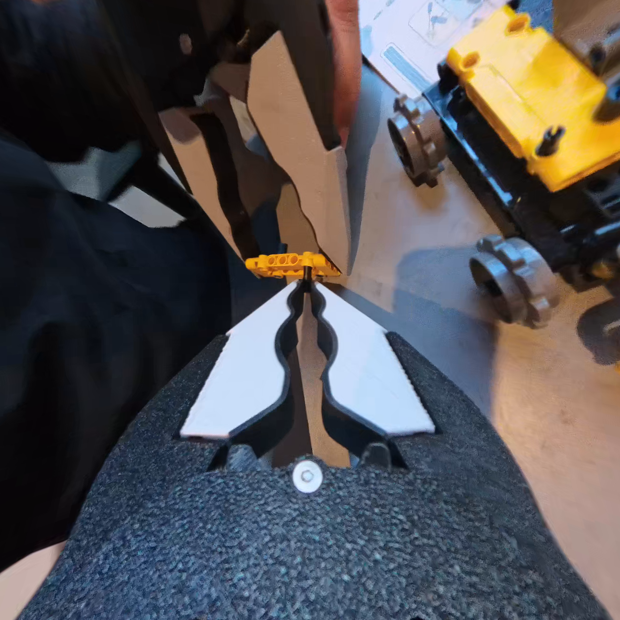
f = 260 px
The point at (20, 486) lies at roughly 0.184 m from the camera.
The depth at the point at (481, 374) is 0.120 m.
In this image, the depth of the point at (115, 246) is roughly 0.248 m.
The range offset of the point at (144, 30) beyond the point at (380, 394) is 0.031 m.
Measured from the camera, the farther of the point at (16, 161) and the point at (408, 591) is the point at (16, 161).
